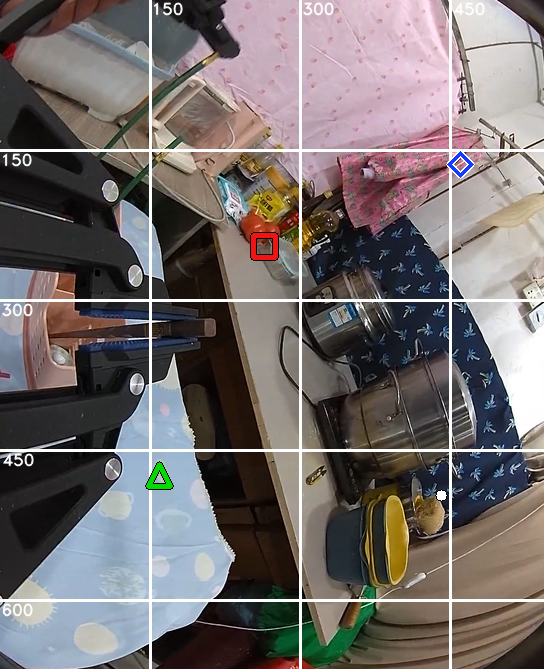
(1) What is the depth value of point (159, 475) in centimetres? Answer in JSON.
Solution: {"value_cm": 28.3}
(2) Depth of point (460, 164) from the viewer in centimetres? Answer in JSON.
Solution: {"value_cm": 74.8}
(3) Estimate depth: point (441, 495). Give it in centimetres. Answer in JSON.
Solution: {"value_cm": 64.5}
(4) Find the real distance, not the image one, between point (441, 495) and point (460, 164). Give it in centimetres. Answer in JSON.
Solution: {"value_cm": 121.7}
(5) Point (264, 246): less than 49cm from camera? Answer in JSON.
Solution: {"value": false}
